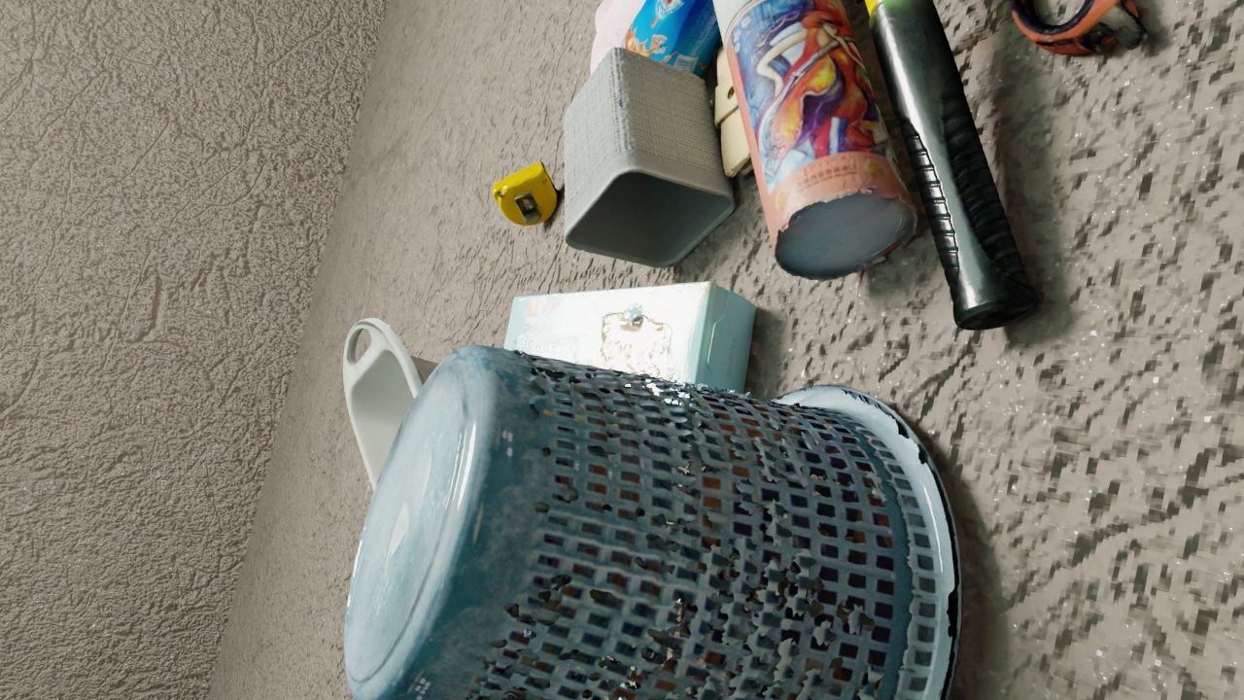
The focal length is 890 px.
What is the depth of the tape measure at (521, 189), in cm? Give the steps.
Endpoints: (501, 211), (553, 184)
Real size ≈ 5.8 cm
Apparent size = √((553 − 501)² + (211 − 184)²) = 59 px
Distance from the camera = focal length × real size ÷ apparent size = 890 × 5.8 ÷ 59 = 87.5 cm
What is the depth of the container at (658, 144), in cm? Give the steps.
Endpoints: (649, 58), (649, 266)
Real size ≈ 14.2 cm
Apparent size = 266 − 58 = 208 px
Distance from the camera = focal length × real size ÷ apparent size = 890 × 14.2 ÷ 208 = 60.8 cm
